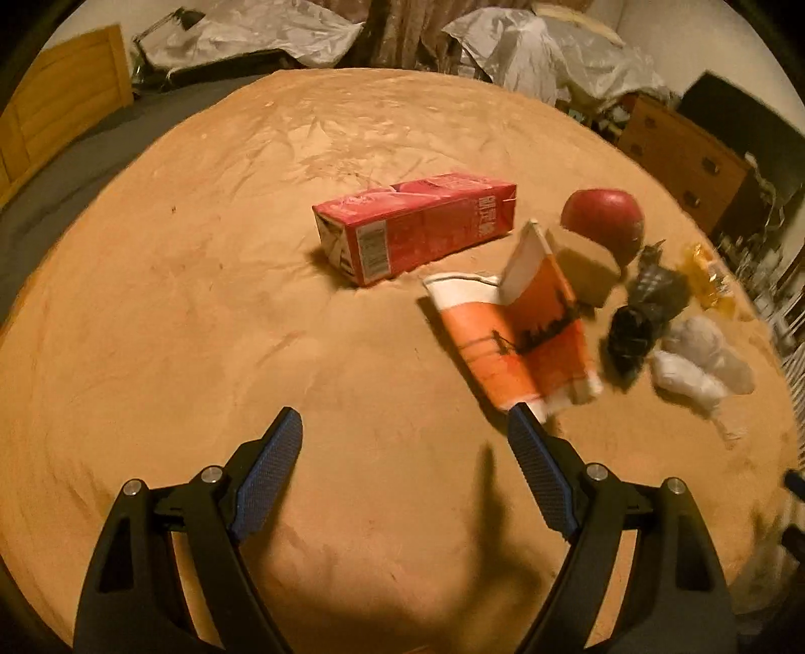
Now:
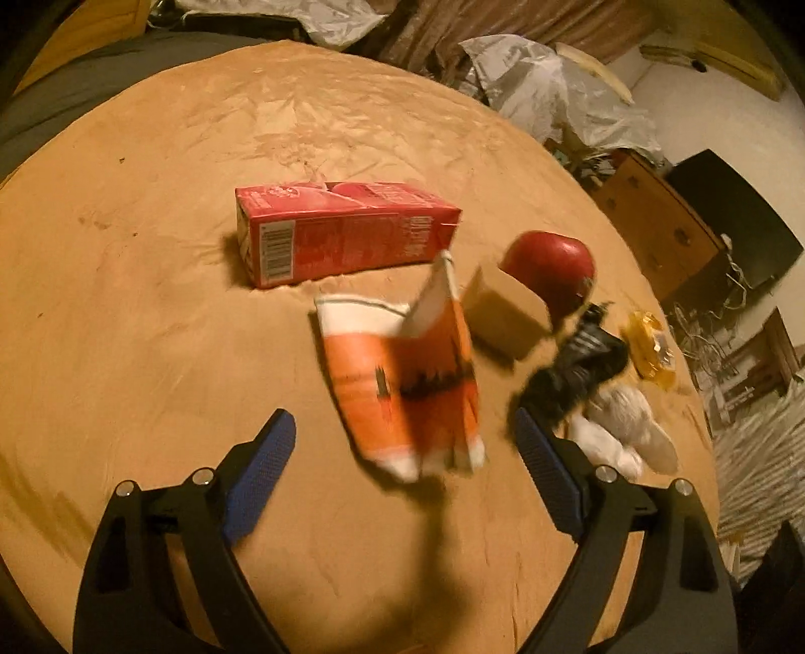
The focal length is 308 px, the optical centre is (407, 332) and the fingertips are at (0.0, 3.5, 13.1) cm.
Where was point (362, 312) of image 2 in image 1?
[465, 285]
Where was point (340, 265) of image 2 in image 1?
[428, 254]
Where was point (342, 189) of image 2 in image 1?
[408, 187]
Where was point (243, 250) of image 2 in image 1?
[334, 259]
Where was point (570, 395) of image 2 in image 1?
[649, 330]
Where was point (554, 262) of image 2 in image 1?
[606, 214]
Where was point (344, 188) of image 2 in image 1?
[409, 186]
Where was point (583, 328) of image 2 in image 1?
[645, 269]
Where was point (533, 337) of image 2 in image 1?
[607, 284]
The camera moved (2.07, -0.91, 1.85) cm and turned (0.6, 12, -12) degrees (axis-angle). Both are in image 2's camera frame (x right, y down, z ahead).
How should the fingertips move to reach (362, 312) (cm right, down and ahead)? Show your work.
Same point in image 1: (465, 285)
Lens distortion: small
With the camera's turn undone = (465, 285) rotated by (-0.6, -12, 12) degrees = (408, 295)
Shift in x = 408 - 362 = 46 px
Pixels from centre = 408 - 407 = 1 px
Depth = (focal length * move right - pixels from centre * move ahead) / shift = (308 * 2.07 - 1 * 1.85) / 46 = (637.56 - 1.85) / 46 = 635.71 / 46 = 13.8 cm
Right of the camera = (x - centre x) * depth / focal length = (362 - 407) * 13.8 / 308 = -2.0 cm
Down from the camera = (y - centre y) * depth / focal length = (312 - 332) * 13.8 / 308 = -0.9 cm
Offset = (right, down, depth) - fingertips = (-2.0, -0.9, 13.8) - (0.0, 3.5, 13.1) = (-2.0, -4.4, 0.7) cm
If I closed now, would that point be between the fingertips? no
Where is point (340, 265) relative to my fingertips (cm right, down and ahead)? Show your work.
Same point in image 1: (428, 254)
Lens distortion: too large to triangulate
Depth: about 15.7 cm
Right of the camera = (x - centre x) * depth / focal length = (340 - 407) * 15.7 / 308 = -3.4 cm
Down from the camera = (y - centre y) * depth / focal length = (265 - 332) * 15.7 / 308 = -3.4 cm
Offset = (right, down, depth) - fingertips = (-3.4, -3.4, 15.7) - (0.0, 3.5, 13.1) = (-3.4, -6.9, 2.6) cm
If I closed now, would that point be between the fingertips? no
